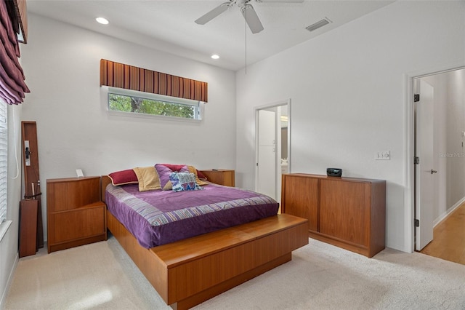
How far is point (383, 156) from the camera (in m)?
2.90
